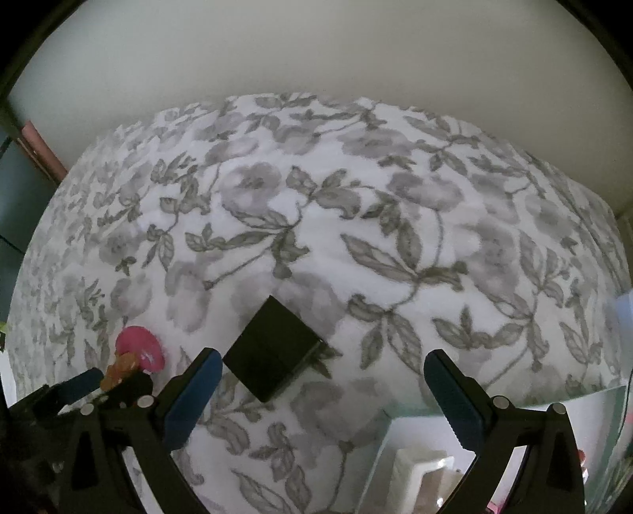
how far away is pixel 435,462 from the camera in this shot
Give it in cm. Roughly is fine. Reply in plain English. Pixel 435,462 sits 9 cm from the camera.
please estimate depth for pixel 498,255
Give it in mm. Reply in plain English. Pixel 498,255 has a depth from the camera of 155 mm.
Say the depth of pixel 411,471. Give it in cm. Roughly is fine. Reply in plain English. From the viewpoint of this photo, pixel 411,471 is 9 cm away.
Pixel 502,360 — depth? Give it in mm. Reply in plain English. Pixel 502,360 has a depth from the camera of 130 mm.
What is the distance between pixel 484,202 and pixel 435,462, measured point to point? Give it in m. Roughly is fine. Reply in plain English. As the crow flies, pixel 484,202 to pixel 435,462 is 0.21 m.
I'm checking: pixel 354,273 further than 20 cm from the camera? No
